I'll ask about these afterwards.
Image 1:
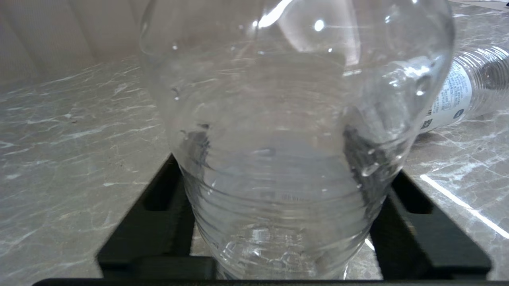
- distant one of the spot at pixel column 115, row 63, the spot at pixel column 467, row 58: The spot at pixel column 115, row 63
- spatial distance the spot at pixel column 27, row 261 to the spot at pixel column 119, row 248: 5.6 inches
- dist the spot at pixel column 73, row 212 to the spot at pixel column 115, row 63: 11.0 inches
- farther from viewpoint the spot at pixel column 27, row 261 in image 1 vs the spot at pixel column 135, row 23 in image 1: The spot at pixel column 135, row 23 in image 1
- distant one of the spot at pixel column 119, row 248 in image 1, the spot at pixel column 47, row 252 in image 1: The spot at pixel column 47, row 252 in image 1
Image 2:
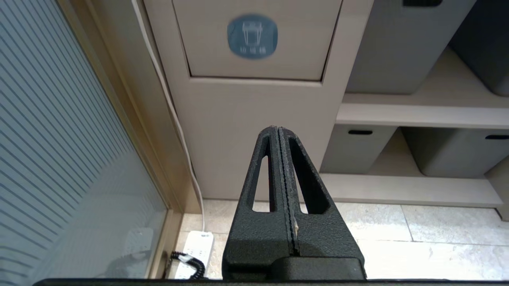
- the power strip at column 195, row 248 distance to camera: 33.6 inches
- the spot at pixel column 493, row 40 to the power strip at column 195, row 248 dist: 43.8 inches
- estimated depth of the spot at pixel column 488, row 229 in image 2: 36.3 inches
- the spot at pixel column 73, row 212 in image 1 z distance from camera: 7.0 inches
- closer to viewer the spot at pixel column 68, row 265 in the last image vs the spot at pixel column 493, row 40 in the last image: The spot at pixel column 68, row 265 in the last image
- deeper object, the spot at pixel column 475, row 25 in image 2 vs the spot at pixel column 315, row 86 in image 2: The spot at pixel column 475, row 25 in image 2
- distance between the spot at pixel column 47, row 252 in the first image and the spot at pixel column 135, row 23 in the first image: 13.5 inches
